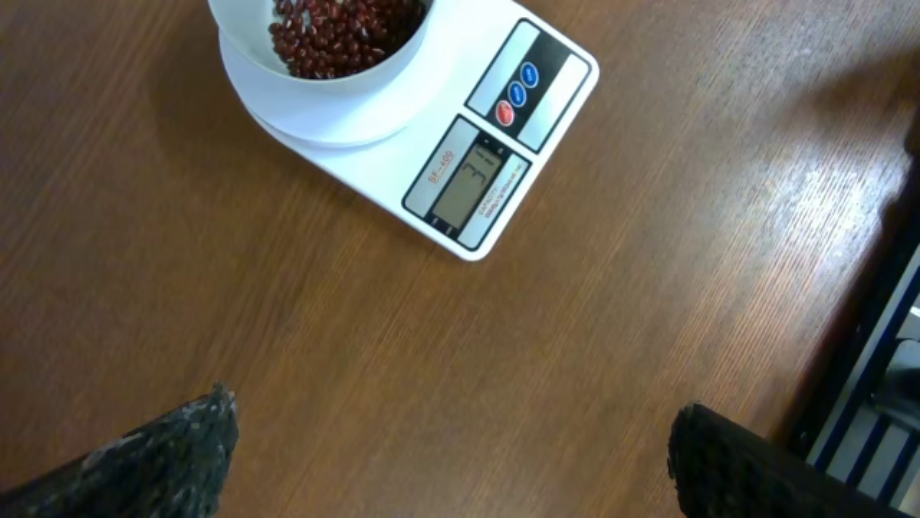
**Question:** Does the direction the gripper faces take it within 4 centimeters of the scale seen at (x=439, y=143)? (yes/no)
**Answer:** yes

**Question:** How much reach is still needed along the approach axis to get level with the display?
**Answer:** 21.2 centimeters

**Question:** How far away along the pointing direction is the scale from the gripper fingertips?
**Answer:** 22.0 centimeters

